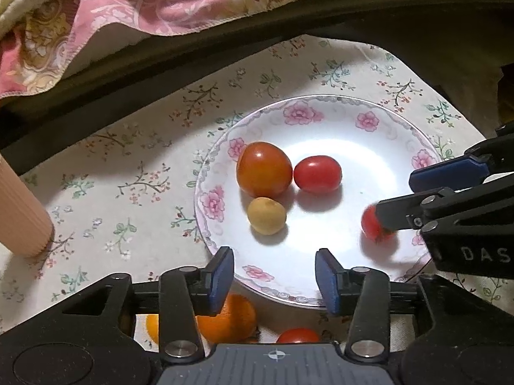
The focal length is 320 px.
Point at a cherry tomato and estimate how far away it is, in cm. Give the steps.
Location: (317, 174)
Edges: (293, 175), (342, 175)
Apparent size = 342 - 293 = 49 px
True size ≈ 3.5 cm
Distance = focal length · true size / apparent size = 320 · 3.5 / 49 = 22.9 cm
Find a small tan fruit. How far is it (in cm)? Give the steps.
Location: (267, 216)
Edges: (246, 208), (284, 225)
Apparent size = √((284 - 246)² + (225 - 208)²) = 42 px
True size ≈ 2.9 cm
Distance = focal length · true size / apparent size = 320 · 2.9 / 42 = 22.1 cm
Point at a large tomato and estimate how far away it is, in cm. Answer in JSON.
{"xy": [263, 170], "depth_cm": 21.9}
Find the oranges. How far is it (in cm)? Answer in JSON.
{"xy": [231, 320], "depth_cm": 16.7}
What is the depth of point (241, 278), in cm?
17.8
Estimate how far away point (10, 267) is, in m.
0.223
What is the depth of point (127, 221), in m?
0.252
